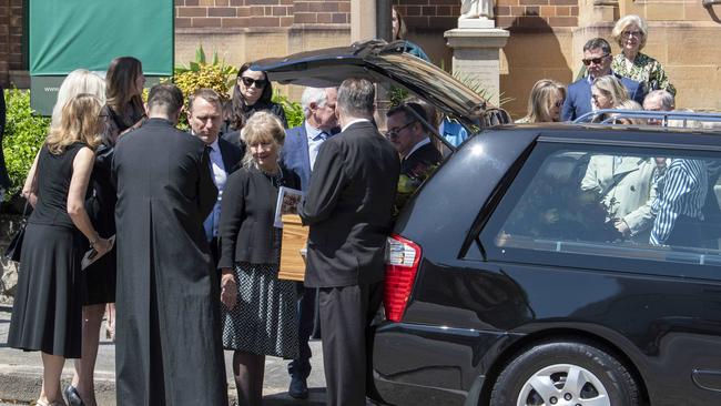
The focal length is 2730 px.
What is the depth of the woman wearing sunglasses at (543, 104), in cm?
1750.0
